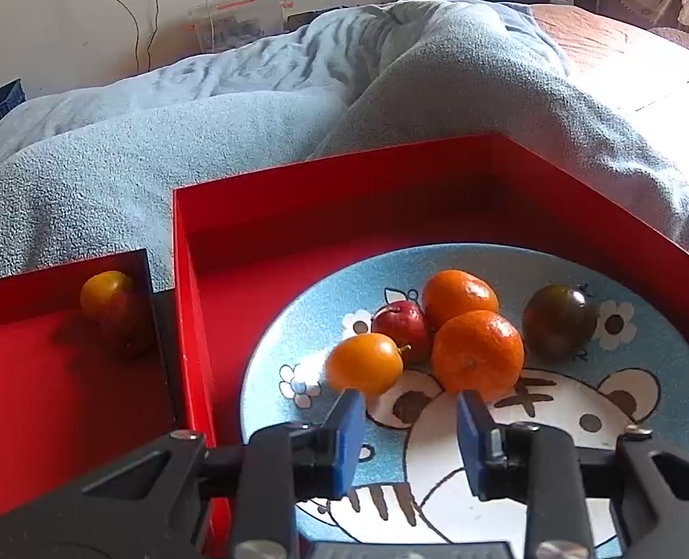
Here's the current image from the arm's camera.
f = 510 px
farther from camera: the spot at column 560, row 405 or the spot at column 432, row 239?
The spot at column 432, row 239.
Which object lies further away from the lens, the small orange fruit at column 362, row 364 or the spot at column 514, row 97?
The spot at column 514, row 97.
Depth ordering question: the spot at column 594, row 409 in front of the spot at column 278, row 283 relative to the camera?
Yes.
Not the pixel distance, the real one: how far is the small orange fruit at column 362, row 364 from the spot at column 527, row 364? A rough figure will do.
9 cm.
